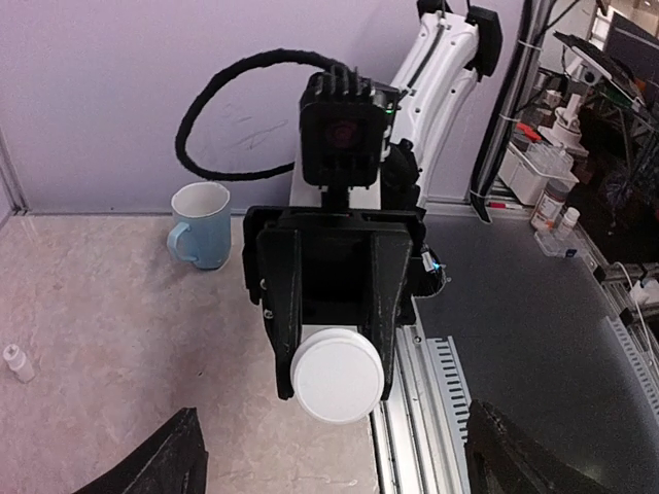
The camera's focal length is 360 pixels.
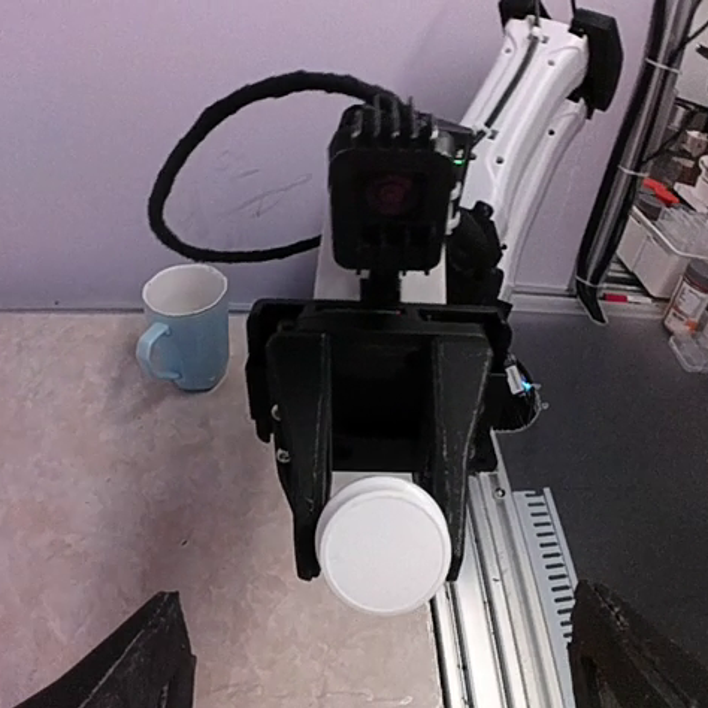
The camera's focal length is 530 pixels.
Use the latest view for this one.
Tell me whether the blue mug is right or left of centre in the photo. left
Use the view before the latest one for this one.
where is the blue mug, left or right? left
